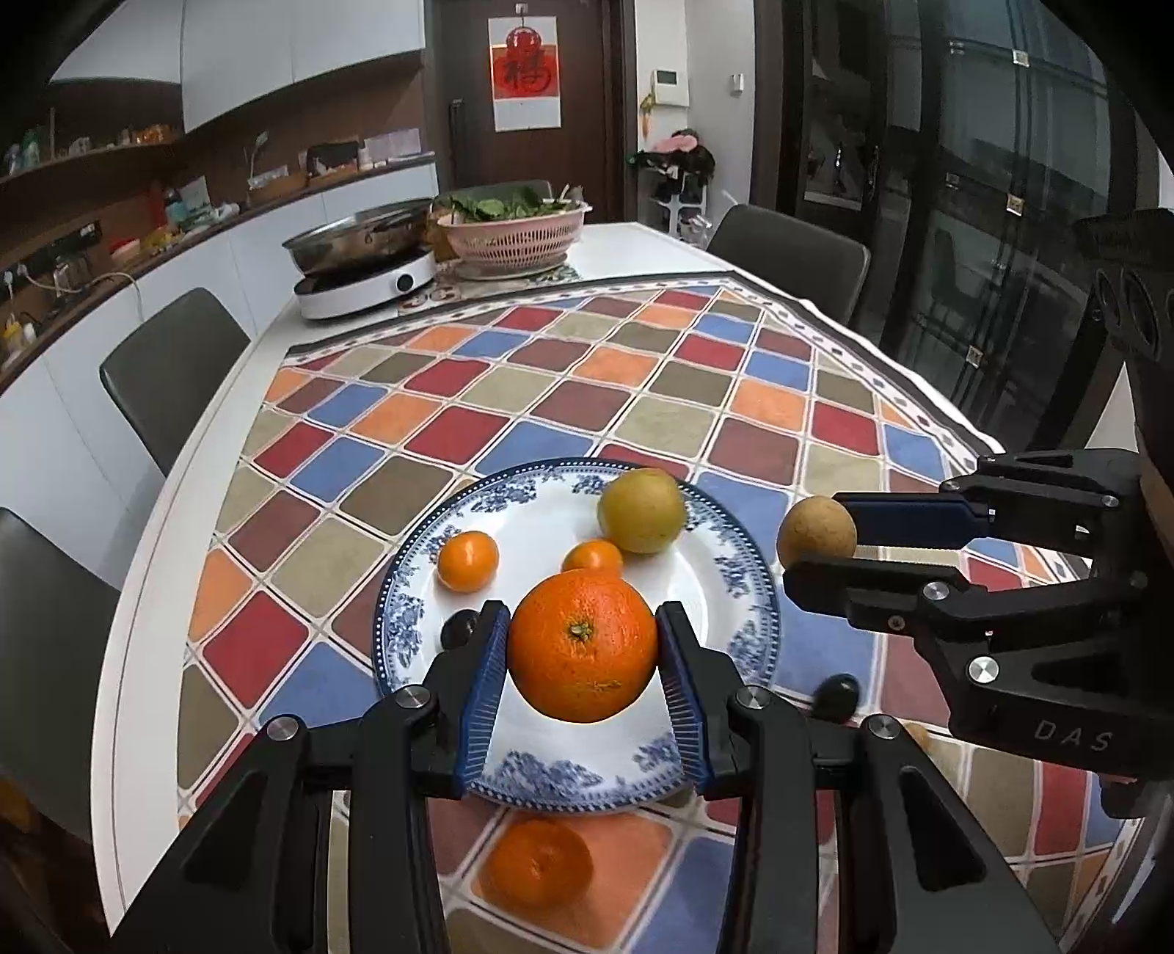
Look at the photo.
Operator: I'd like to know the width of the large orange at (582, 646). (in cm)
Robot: 3.8
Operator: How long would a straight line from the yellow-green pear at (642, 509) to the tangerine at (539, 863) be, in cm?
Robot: 17.4
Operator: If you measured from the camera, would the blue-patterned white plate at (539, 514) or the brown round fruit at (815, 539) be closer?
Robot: brown round fruit
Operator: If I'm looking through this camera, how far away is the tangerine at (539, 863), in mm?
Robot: 123
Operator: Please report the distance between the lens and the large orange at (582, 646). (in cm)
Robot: 9.6
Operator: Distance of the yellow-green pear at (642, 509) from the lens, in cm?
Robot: 23.5
